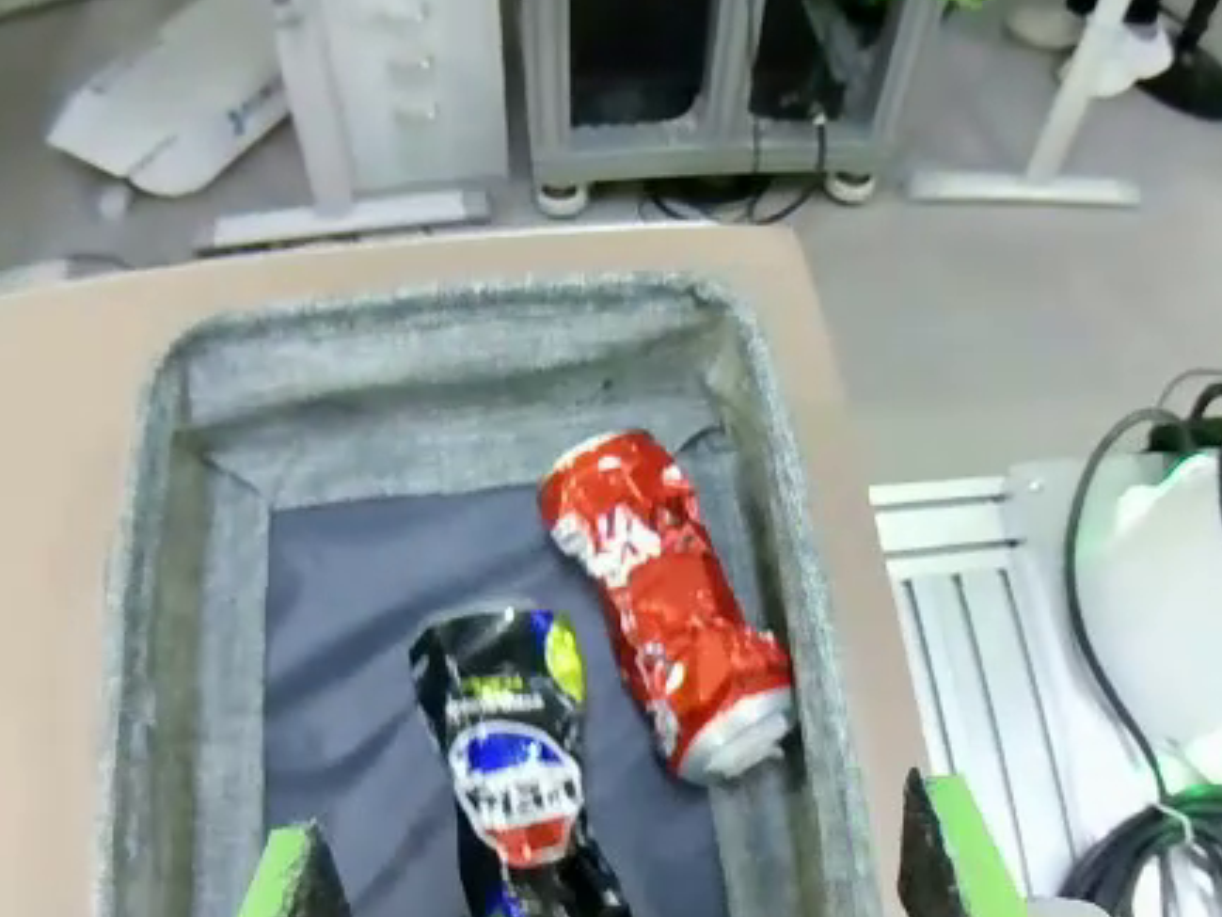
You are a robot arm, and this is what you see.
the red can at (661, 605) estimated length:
5 in.
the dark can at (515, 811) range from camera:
12 in.
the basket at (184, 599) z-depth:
14 in.
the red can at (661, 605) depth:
14 in.
